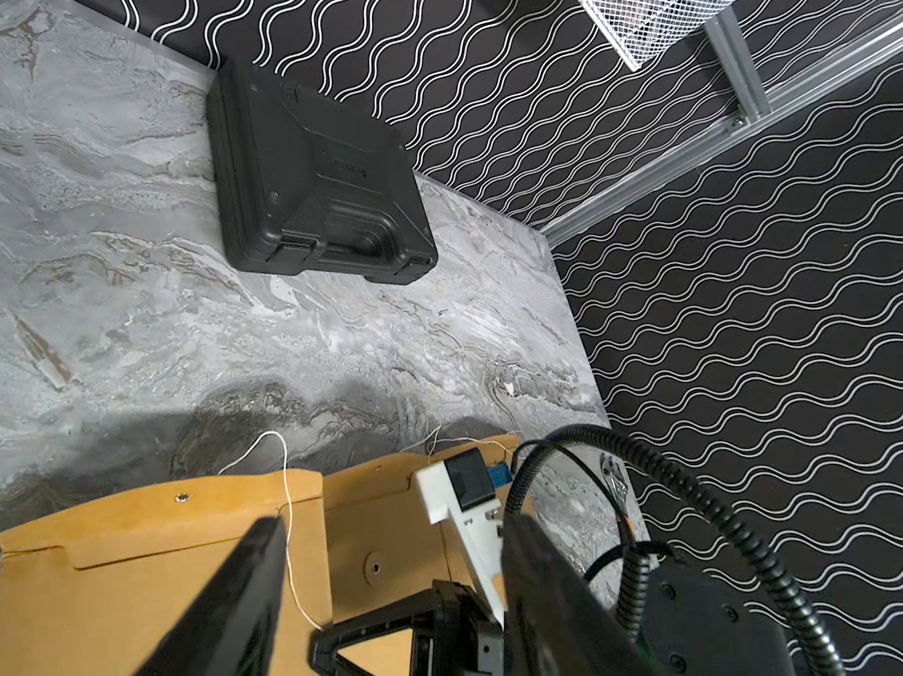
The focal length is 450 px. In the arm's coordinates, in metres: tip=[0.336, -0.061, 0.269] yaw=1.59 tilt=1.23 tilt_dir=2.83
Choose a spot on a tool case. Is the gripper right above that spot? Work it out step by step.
Tool case: pixel (317, 186)
Spot straight below the gripper: (89, 605)
Offset right in the image: about 0.062 m
Offset up in the image: about 0.303 m
Image right, in the arm's axes = (cos(yaw), sin(yaw)) = (cos(1.59), sin(1.59)) = (-0.019, 1.000)
Image up, in the arm's axes = (-sin(yaw), cos(yaw)) = (-1.000, -0.019)
Move = offset right * image right + offset up * image up = 0.062 * (-0.019, 1.000) + 0.303 * (-1.000, -0.019) = (-0.304, 0.056) m
New position = tip + move = (0.336, -0.061) + (-0.304, 0.056) = (0.032, -0.005) m
Length of the move = sqrt((-0.304)^2 + 0.056^2) = 0.309 m
Lined up (within 0.02 m)? 0.309 >= 0.02, so no
